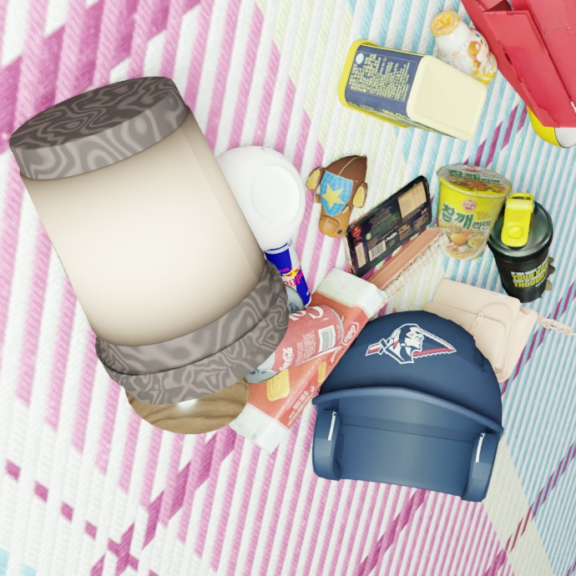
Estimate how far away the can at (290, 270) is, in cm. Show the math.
Edge pixels: (279, 247), (303, 307)
Physical size ≈ 7.1 cm
Size in pixels = √((303 − 279)² + (307 − 247)²) = 65 px
Focal length ≈ 770 px
Depth = focal length × physical size ÷ size in pixels = 770 × 7.1 ÷ 65 = 84.1 cm
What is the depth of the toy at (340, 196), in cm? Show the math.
Edge pixels: (339, 158), (338, 237)
Physical size ≈ 9.1 cm
Size in pixels = √((339 − 338)² + (237 − 158)²) = 79 px
Depth = focal length × physical size ÷ size in pixels = 770 × 9.1 ÷ 79 = 88.7 cm
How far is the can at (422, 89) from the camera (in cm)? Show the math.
Edge pixels: (342, 73), (483, 107)
Physical size ≈ 16.2 cm
Size in pixels = √((483 − 342)² + (107 − 73)²) = 145 px
Depth = focal length × physical size ÷ size in pixels = 770 × 16.2 ÷ 145 = 86.0 cm
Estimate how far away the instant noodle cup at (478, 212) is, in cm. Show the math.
Edge pixels: (471, 165), (471, 259)
Physical size ≈ 12.7 cm
Size in pixels = 259 − 165 = 94 px
Depth = focal length × physical size ÷ size in pixels = 770 × 12.7 ÷ 94 = 104.0 cm
